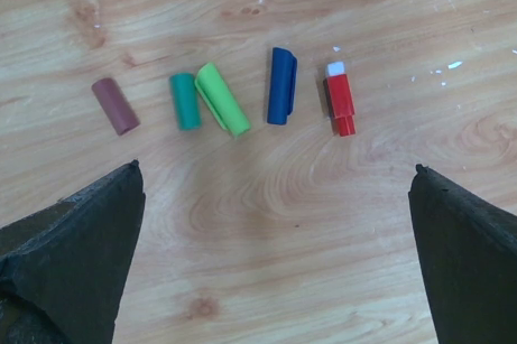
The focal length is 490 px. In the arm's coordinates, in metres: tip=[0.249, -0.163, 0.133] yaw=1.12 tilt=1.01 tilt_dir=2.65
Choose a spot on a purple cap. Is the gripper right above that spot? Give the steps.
Purple cap: at (117, 109)
Where the gripper would land: (265, 177)
Error right in the picture ≈ -0.080 m
Error up in the picture ≈ 0.036 m
Picture right, in the arm's axes = (cos(yaw), sin(yaw)) = (cos(1.12), sin(1.12)) = (0.436, 0.900)
Picture up, in the arm's axes = (-sin(yaw), cos(yaw)) = (-0.900, 0.436)
Move = error right × picture right + error up × picture up = -0.080 × (0.436, 0.900) + 0.036 × (-0.900, 0.436) = (-0.067, -0.056) m
Goal = tip + move = (0.249, -0.163) + (-0.067, -0.056) = (0.182, -0.219) m
Length of the move = √((-0.067)² + (-0.056)²) = 0.087 m
Lined up (within 0.02 m)? 0.087 ≥ 0.02, so no
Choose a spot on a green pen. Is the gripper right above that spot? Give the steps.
Green pen: at (209, 82)
Where the gripper would land: (265, 177)
Error right in the picture ≈ -0.031 m
Error up in the picture ≈ 0.050 m
Picture right, in the arm's axes = (cos(yaw), sin(yaw)) = (cos(1.12), sin(1.12)) = (0.436, 0.900)
Picture up, in the arm's axes = (-sin(yaw), cos(yaw)) = (-0.900, 0.436)
Move = error right × picture right + error up × picture up = -0.031 × (0.436, 0.900) + 0.050 × (-0.900, 0.436) = (-0.059, -0.006) m
Goal = tip + move = (0.249, -0.163) + (-0.059, -0.006) = (0.190, -0.169) m
Length of the move = √((-0.059)² + (-0.006)²) = 0.059 m
Lined up (within 0.02 m)? 0.059 ≥ 0.02, so no
